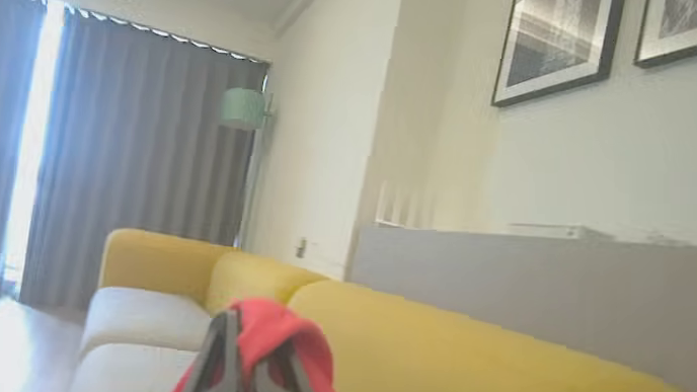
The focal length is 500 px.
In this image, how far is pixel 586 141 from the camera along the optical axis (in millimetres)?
1524

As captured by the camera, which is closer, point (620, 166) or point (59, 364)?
point (620, 166)

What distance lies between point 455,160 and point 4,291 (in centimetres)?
300.9

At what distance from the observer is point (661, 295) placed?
0.936 meters

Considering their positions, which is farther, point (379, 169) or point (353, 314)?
point (379, 169)

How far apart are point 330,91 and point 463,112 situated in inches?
30.32

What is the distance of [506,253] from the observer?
1.288m

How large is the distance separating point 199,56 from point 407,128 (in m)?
2.220

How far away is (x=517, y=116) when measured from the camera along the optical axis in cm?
179.3

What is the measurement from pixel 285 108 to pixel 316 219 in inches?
45.72

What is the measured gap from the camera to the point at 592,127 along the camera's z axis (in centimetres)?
152.3

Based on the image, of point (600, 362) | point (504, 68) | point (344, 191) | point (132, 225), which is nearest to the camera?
point (600, 362)

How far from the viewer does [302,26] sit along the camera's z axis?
337.5 centimetres

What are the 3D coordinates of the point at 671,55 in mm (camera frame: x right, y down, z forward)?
(731, -315, 1357)

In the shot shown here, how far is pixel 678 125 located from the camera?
1310mm

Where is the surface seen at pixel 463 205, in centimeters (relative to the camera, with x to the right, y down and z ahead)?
(40.0, 4.0, 191.2)

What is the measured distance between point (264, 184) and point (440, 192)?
1554mm

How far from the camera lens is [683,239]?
3.966 feet

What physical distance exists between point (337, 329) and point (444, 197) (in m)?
0.921

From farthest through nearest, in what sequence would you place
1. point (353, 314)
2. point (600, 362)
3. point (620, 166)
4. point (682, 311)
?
point (620, 166) > point (353, 314) > point (682, 311) > point (600, 362)

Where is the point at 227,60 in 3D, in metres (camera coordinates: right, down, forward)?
(-0.911, -1.018, 3.823)

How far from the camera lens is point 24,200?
122.44 inches

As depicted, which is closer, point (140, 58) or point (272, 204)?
point (272, 204)
